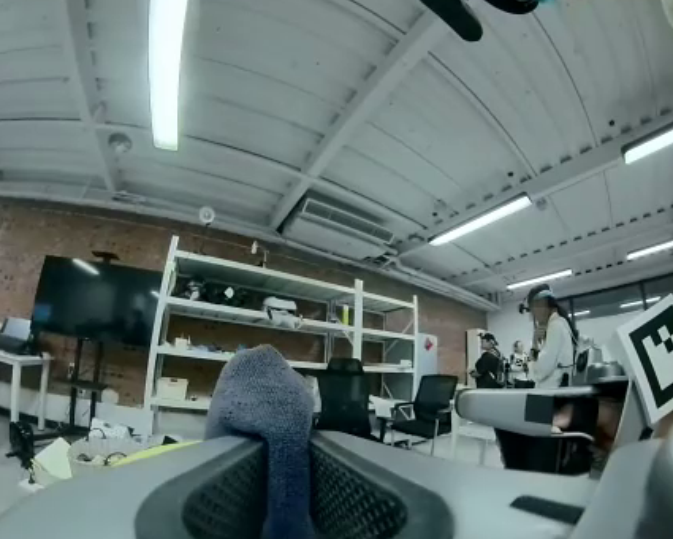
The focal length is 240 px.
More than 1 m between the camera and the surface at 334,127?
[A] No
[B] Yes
B

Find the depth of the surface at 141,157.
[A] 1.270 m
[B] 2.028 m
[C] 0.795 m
B

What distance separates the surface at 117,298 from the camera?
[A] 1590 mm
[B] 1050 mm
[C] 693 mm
A

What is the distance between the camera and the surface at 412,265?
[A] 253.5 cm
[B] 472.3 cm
B

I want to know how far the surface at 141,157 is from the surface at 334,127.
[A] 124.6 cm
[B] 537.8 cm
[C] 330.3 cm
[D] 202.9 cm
D

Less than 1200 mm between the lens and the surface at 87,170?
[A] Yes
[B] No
B

